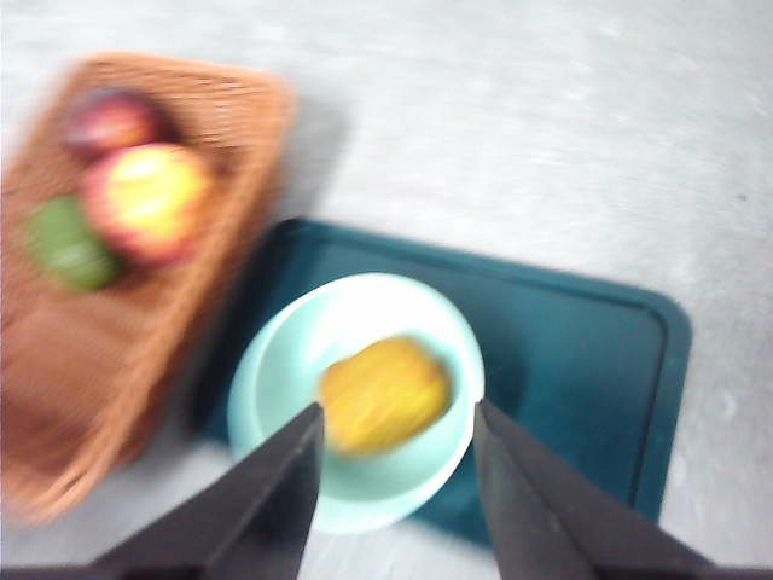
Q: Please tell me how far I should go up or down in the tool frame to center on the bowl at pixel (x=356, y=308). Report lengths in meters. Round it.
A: down: 0.05 m
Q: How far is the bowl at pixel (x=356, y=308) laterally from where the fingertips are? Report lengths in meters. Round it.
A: left: 0.02 m
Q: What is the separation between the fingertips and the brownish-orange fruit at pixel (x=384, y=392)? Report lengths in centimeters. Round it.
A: 15 cm
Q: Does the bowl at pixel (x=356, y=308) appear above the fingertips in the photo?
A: yes
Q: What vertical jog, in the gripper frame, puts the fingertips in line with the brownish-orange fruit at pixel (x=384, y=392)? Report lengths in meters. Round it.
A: down: 0.07 m
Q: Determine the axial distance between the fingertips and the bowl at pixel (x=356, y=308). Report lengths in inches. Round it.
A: 7 in
